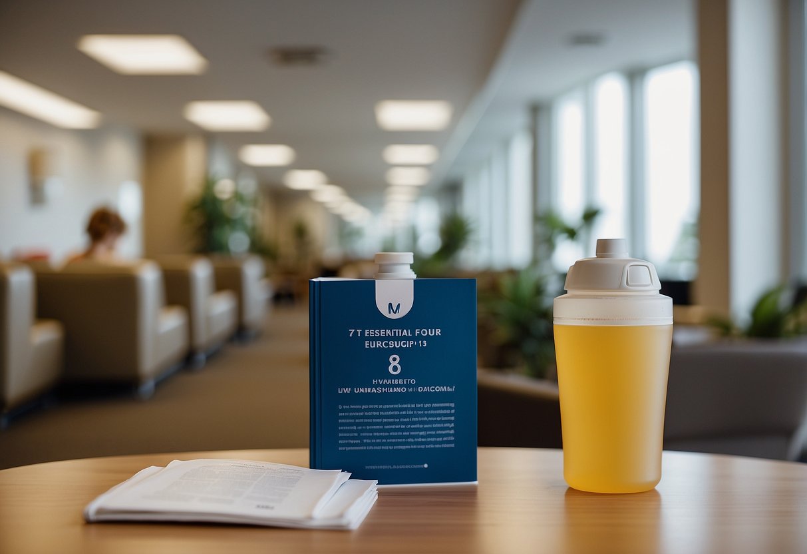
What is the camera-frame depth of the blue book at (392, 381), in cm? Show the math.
Edge pixels: (392, 278), (392, 485)
Actual span parallel to the image plane: about 21.4 cm
Span in pixels = 485 - 278 = 207 px
Focal length: about 720 px
Depth = focal length * actual span / span in pixels = 720 * 21.4 / 207 = 74.4 cm
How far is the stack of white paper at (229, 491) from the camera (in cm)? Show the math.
Edge pixels: (109, 489), (376, 498)
Actual span parallel to the image plane: about 23.9 cm
Span in pixels = sqrt((376 - 109)^2 + (498 - 489)^2) = 267 px
Depth = focal length * actual span / span in pixels = 720 * 23.9 / 267 = 64.4 cm
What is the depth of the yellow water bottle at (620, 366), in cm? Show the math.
Edge pixels: (612, 238), (612, 494)
Actual span parallel to the image plane: about 24.8 cm
Span in pixels = 494 - 238 = 256 px
Depth = focal length * actual span / span in pixels = 720 * 24.8 / 256 = 69.8 cm
